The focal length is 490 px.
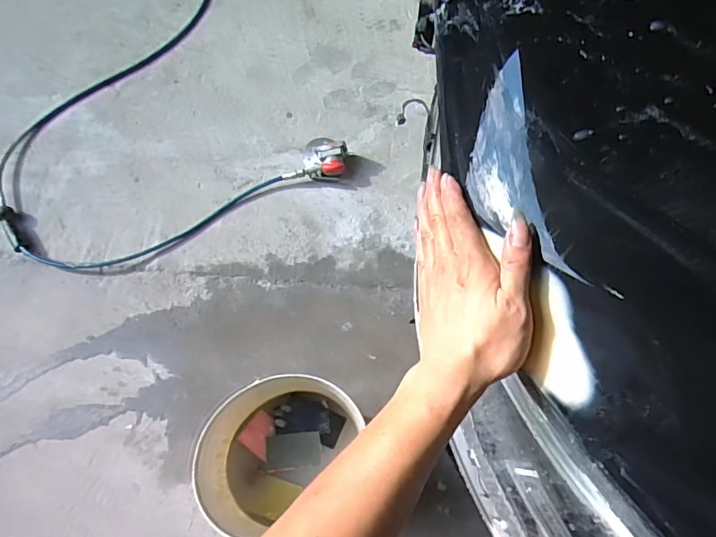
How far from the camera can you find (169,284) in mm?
1419

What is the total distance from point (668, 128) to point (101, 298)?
1429mm

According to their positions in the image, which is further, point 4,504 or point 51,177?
point 51,177

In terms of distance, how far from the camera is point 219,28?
5.555ft

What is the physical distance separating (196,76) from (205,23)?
21.3 centimetres

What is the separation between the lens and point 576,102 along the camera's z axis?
1.185 feet

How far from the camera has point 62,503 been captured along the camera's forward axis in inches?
47.31

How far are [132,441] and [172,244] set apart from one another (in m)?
0.54

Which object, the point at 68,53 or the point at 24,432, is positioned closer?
the point at 24,432

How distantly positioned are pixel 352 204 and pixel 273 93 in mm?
465

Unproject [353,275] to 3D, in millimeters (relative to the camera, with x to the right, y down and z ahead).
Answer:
(-10, 19, 1396)

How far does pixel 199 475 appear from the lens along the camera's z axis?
0.91 m

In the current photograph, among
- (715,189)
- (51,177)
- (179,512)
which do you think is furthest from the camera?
(51,177)

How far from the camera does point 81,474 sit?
48.43 inches

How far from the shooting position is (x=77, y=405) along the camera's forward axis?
1316 millimetres

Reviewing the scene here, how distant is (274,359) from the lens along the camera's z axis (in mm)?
1339

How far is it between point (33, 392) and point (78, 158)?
716mm

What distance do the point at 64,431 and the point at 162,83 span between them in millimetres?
1082

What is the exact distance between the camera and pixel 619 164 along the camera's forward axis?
33.7cm

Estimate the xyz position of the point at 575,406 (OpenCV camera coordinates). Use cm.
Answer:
(15.3, 9.7, 33.7)

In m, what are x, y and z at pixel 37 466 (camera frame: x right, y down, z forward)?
(-0.767, 0.476, 1.243)

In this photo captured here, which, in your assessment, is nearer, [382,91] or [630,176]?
[630,176]

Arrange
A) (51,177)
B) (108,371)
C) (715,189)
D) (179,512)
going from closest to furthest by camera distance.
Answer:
(715,189)
(179,512)
(108,371)
(51,177)
